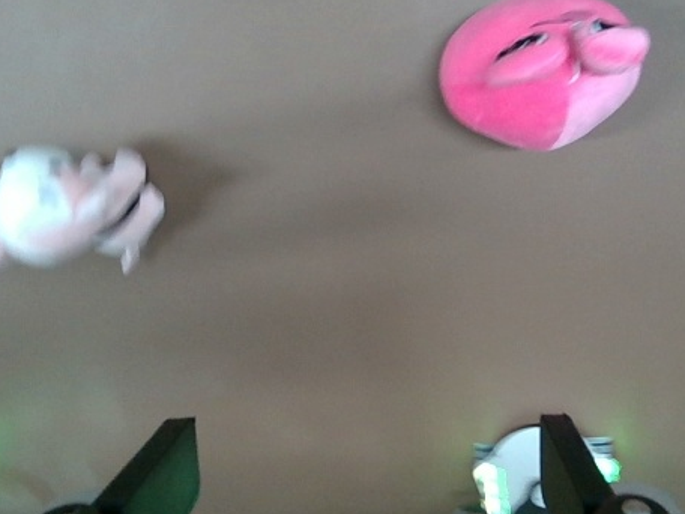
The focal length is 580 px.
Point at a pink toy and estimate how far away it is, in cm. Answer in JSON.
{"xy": [543, 63], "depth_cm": 46.6}
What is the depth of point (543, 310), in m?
0.726
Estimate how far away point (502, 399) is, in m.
0.777
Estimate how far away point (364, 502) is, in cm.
86.7
